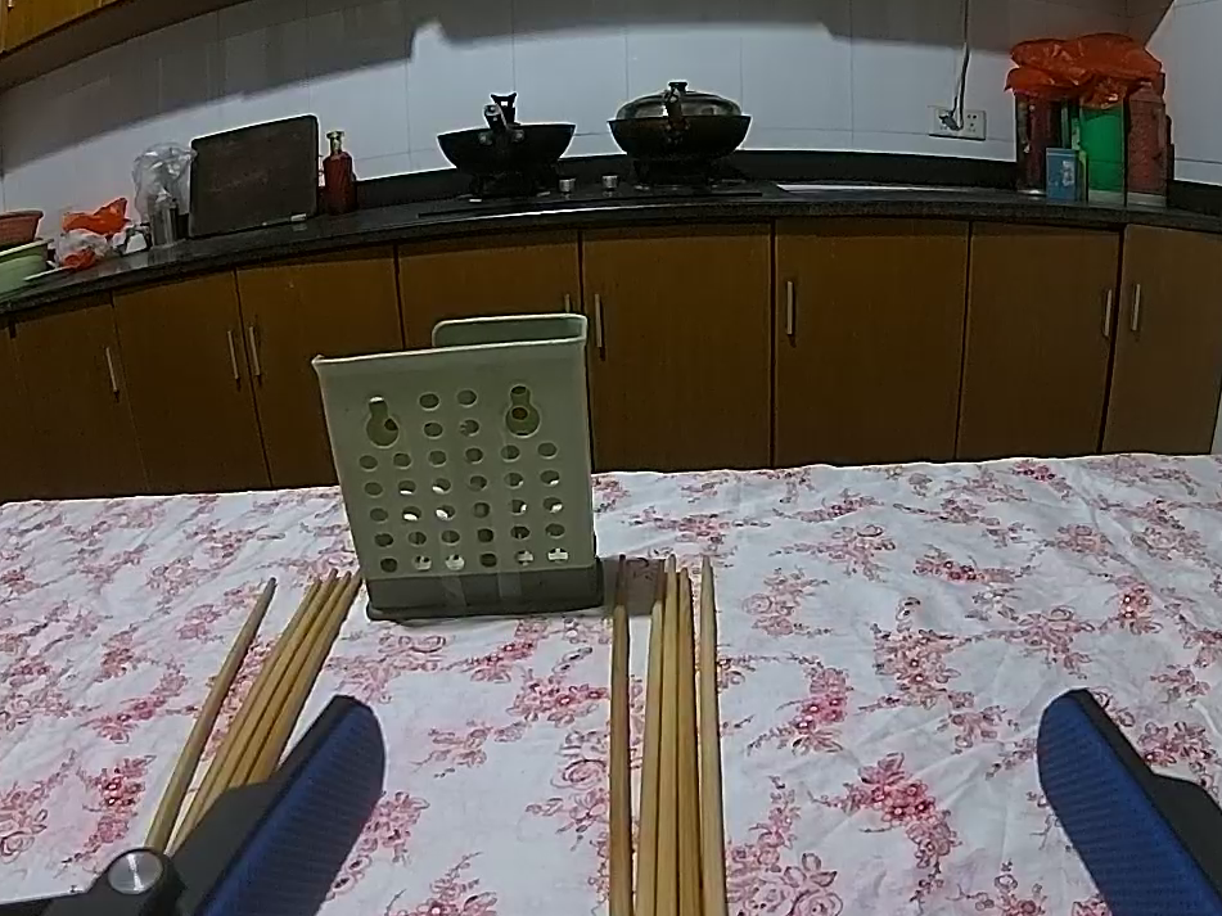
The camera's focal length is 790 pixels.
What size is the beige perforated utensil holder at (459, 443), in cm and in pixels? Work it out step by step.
Real size ≈ 15.8 cm
Edges: (449, 321), (465, 613)
Size in pixels = sqrt((465 - 449)^2 + (613 - 321)^2) = 292 px
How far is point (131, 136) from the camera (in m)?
1.757
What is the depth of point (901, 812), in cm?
27.3
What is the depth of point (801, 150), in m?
1.993
